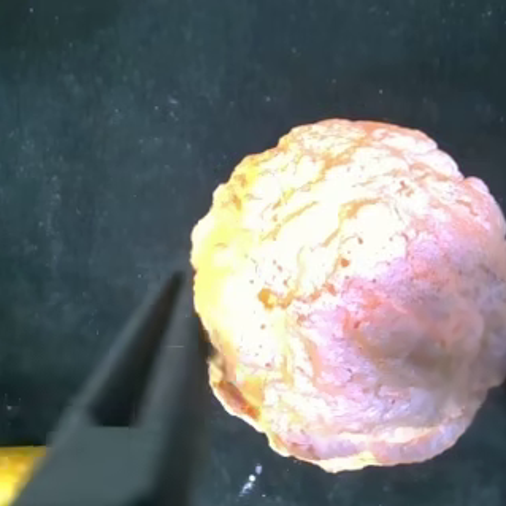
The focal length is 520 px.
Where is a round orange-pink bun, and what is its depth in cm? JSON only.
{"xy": [356, 268], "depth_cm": 8.5}
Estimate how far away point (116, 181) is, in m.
0.131
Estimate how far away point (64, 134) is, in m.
0.129
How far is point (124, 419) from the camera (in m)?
0.092
